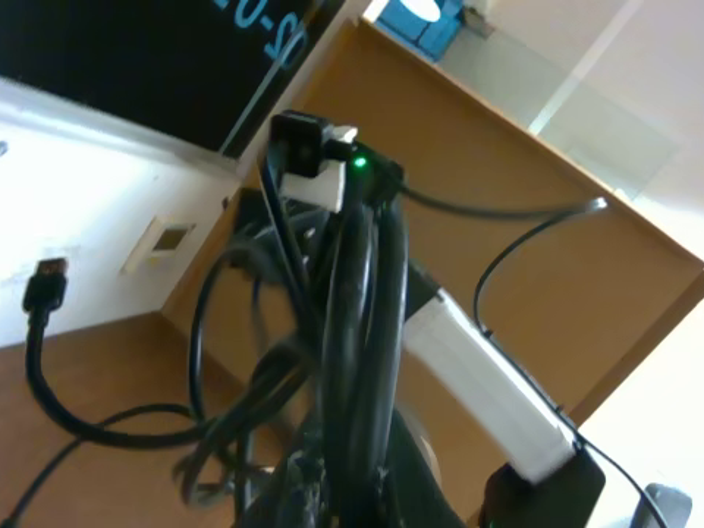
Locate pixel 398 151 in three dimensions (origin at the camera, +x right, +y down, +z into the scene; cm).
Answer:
(9.5, -22.9, 97.4)

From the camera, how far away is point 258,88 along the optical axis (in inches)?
38.17

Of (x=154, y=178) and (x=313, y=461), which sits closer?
(x=313, y=461)

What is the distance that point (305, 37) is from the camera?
3.242ft

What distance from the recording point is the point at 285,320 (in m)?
1.062

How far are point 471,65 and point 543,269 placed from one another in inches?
53.39

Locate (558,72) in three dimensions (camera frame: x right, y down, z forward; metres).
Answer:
(0.838, -0.777, 1.905)

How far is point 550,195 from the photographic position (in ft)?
2.933

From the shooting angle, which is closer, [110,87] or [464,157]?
[110,87]

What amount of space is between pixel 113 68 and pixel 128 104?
7.0 cm

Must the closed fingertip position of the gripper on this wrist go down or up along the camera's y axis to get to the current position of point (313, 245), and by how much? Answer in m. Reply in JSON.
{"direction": "up", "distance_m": 0.047}

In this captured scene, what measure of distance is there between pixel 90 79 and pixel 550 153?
753mm

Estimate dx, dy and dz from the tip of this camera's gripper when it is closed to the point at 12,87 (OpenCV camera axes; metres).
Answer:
(-0.383, -0.233, 0.445)

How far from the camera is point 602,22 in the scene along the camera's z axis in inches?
73.05

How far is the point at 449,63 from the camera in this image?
199.4cm

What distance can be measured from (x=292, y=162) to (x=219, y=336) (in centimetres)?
82.7

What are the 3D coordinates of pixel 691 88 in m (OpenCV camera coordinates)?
(1.361, -0.702, 1.858)

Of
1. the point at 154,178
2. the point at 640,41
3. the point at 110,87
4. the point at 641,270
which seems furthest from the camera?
the point at 640,41

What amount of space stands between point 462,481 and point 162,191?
2.693 ft

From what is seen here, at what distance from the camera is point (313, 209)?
36.8cm

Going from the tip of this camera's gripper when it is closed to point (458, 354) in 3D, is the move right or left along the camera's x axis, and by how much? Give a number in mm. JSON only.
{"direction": "right", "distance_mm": 91}

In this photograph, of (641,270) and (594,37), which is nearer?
(641,270)

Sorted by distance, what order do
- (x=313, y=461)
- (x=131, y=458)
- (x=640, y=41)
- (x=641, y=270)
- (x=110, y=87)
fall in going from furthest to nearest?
(x=640, y=41) → (x=641, y=270) → (x=131, y=458) → (x=110, y=87) → (x=313, y=461)

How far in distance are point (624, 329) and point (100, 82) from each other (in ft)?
3.160

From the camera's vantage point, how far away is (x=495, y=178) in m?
0.921

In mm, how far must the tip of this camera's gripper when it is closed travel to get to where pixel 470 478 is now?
1006

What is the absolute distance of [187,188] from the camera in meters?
0.891
